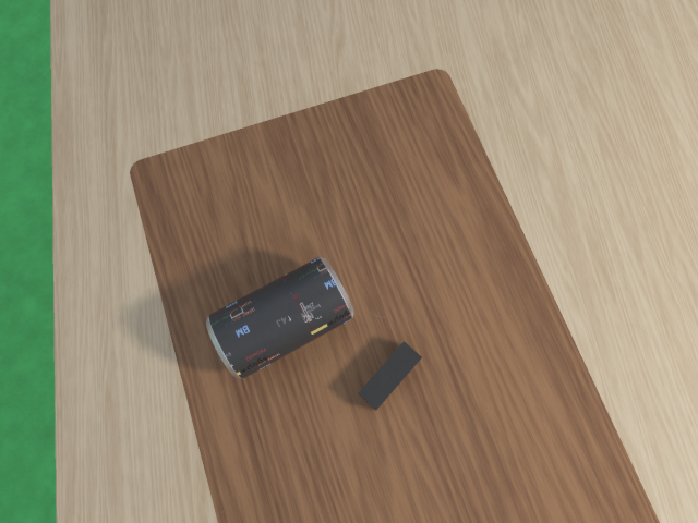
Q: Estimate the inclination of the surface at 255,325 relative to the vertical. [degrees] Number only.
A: 85
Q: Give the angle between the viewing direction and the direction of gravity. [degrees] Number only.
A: 16
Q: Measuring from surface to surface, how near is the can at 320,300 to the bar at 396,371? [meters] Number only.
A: 0.050
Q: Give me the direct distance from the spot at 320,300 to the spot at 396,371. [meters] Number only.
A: 0.100
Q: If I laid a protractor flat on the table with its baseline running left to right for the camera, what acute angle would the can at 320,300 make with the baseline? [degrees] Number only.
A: 29
